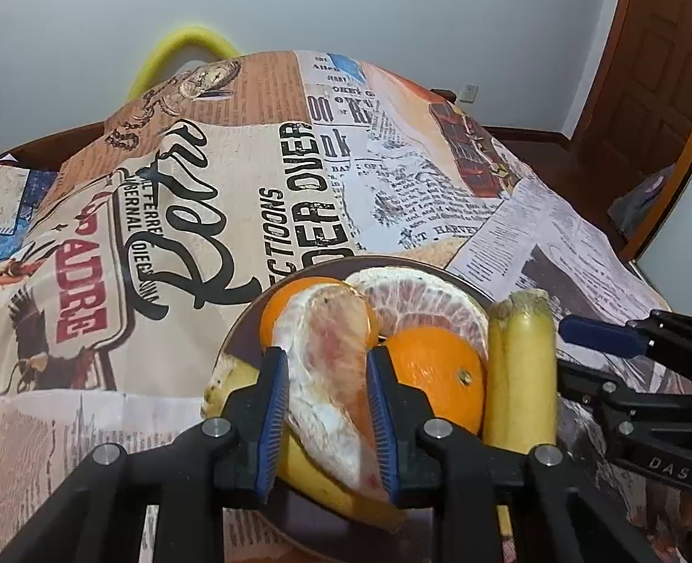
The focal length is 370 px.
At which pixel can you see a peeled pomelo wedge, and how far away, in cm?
[329, 358], 14.9 cm

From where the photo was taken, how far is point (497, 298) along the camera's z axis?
259mm

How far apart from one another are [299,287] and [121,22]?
132.3cm

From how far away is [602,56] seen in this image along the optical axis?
141.9 cm

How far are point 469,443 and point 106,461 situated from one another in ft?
0.27

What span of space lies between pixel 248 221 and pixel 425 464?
26.2 centimetres

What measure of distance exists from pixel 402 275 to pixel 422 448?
160 millimetres

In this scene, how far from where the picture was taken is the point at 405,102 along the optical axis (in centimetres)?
51.1

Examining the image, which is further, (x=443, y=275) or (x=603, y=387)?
(x=443, y=275)

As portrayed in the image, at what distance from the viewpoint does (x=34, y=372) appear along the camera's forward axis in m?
0.16

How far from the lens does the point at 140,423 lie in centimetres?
16.4

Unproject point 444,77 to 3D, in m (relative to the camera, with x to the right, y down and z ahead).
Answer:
(0.458, -0.922, 1.460)

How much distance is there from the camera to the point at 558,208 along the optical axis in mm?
380

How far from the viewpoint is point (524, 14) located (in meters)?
1.26

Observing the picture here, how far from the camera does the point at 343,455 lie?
12.4 centimetres

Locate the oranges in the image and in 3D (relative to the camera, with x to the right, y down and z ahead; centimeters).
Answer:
[440, 376], at (4.1, 4.2, 15.4)

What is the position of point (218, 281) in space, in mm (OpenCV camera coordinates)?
(-89, 1, 247)

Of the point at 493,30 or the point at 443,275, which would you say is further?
the point at 493,30

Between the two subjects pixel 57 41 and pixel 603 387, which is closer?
pixel 603 387
